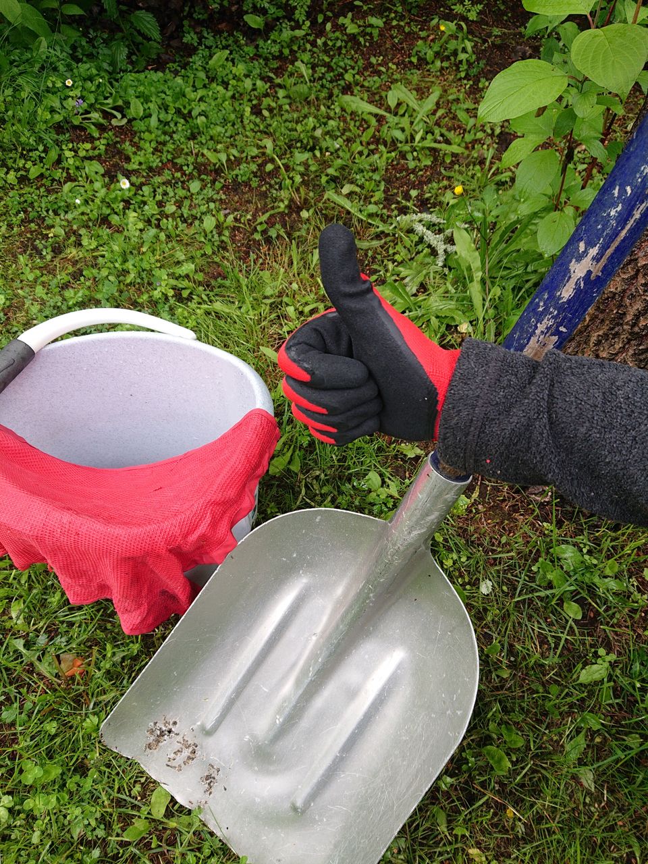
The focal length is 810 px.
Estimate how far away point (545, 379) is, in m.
0.544
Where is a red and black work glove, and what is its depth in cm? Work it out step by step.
Position in the image: (363, 360)
Edges: (320, 237), (397, 437)
Span in pixels = sqrt((397 - 320)^2 + (437 - 237)^2) = 214 px
Physical span: about 15.0 cm
Depth = focal length * physical span / span in pixels = 810 * 15.0 / 214 = 56.8 cm
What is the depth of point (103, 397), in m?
0.790
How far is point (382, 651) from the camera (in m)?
0.716
